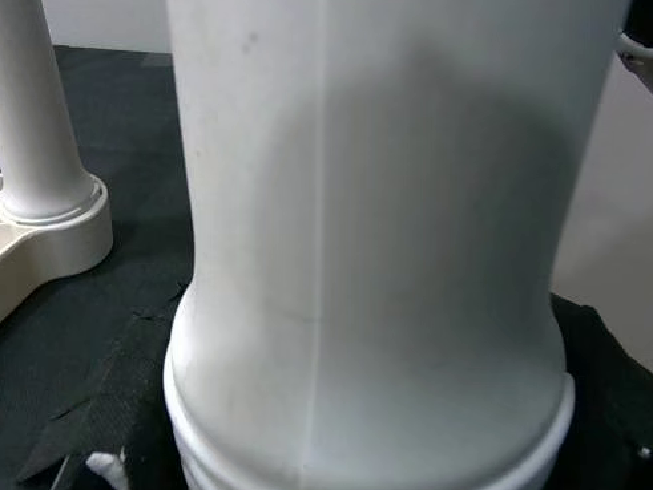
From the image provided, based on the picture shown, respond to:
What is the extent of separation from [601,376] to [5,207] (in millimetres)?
292

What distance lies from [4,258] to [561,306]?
26.5 cm

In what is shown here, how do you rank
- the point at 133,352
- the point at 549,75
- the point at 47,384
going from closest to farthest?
the point at 549,75, the point at 133,352, the point at 47,384

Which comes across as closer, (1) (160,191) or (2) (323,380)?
(2) (323,380)

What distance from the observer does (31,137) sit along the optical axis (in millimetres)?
271

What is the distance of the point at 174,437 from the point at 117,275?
240 millimetres

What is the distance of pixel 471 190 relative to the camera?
0.169ft

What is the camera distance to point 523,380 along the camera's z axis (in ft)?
0.200

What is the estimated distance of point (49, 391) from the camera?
0.234 m

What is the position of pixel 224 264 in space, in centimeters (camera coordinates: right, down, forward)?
(-1.1, 0.2, 5.7)

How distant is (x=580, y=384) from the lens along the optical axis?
0.228 feet

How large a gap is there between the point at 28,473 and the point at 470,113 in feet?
0.193

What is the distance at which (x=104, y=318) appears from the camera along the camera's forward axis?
26.7 cm

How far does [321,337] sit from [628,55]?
0.221m

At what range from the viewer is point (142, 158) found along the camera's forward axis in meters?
0.373

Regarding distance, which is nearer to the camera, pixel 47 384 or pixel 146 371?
pixel 146 371

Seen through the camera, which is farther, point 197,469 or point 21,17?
point 21,17

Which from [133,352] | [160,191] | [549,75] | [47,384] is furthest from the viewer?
[160,191]

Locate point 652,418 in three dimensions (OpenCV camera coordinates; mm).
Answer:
(37, 20, 63)

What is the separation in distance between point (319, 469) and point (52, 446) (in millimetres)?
30

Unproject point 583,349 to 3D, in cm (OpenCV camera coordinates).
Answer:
(3.4, 1.4, 7.3)

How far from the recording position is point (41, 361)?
24.5cm

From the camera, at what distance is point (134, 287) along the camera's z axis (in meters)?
0.284
